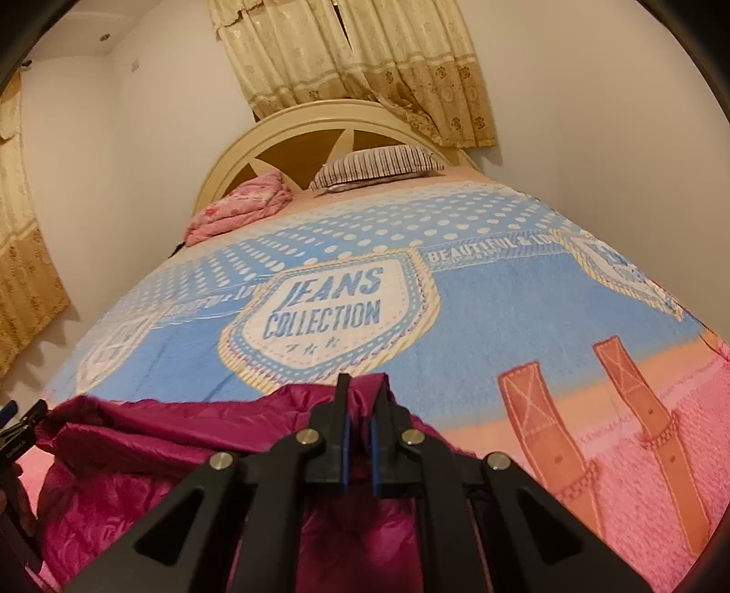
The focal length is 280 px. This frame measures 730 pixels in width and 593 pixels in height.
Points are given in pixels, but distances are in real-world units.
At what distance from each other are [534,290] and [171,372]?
54.3cm

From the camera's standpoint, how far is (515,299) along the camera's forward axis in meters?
0.318

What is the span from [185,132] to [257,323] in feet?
6.186

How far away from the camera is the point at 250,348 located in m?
0.368

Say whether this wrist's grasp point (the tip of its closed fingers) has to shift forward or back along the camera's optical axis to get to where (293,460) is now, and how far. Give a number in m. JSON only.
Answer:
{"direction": "back", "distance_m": 0.066}

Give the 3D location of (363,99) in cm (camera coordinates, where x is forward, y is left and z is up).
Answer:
(124.8, -4.0, 119.3)

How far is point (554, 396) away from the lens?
193 millimetres

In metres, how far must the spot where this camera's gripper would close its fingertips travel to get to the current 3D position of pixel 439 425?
0.122

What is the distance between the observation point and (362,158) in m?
1.197

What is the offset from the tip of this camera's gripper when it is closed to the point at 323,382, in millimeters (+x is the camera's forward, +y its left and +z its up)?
(159, 36, -39)

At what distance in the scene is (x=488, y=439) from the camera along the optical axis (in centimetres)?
18.6

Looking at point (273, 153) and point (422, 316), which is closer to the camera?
point (422, 316)

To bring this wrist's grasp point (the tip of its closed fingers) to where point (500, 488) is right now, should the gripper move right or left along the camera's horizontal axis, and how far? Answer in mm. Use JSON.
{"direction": "right", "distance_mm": 34}

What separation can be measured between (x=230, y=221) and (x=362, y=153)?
0.720 meters

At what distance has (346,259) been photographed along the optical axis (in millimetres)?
544

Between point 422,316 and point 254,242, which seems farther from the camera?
point 254,242

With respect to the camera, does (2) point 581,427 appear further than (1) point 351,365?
No

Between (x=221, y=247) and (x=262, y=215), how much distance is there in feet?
1.055

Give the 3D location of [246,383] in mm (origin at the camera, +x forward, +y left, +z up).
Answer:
(310, 132, -87)

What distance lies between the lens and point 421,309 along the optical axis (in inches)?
13.76

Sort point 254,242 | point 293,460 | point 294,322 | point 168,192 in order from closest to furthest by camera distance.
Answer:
point 293,460 < point 294,322 < point 254,242 < point 168,192

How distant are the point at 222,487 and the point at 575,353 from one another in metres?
0.308

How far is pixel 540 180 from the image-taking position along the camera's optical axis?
1.384 metres

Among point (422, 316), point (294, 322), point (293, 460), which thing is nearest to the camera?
point (293, 460)

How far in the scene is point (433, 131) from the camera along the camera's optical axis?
1276mm

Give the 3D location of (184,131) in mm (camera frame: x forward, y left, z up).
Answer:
(1360, 1191, 1246)

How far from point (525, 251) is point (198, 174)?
197.4cm
